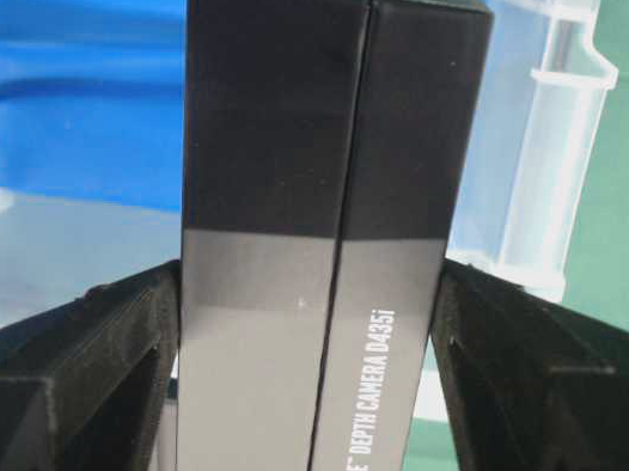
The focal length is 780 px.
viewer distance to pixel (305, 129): 0.123 metres
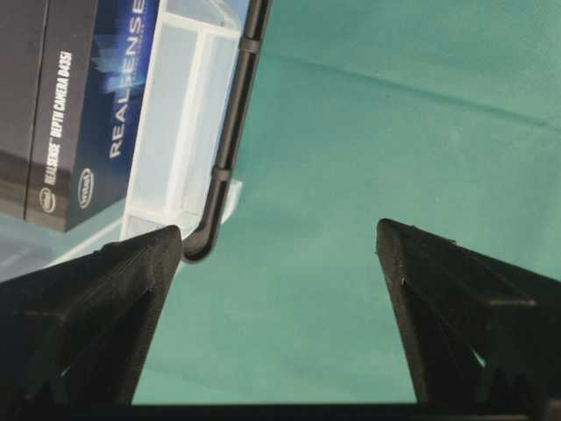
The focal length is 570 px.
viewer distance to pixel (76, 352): 0.100 metres
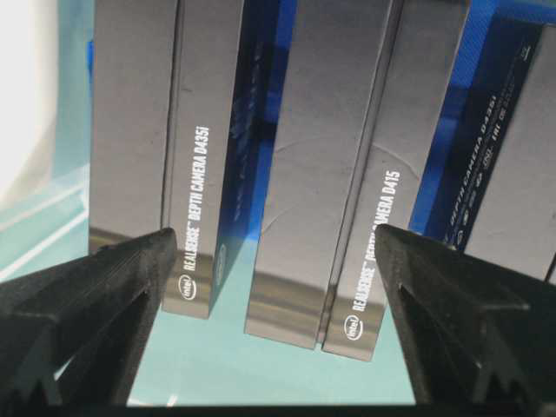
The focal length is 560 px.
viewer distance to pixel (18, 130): 0.244 metres
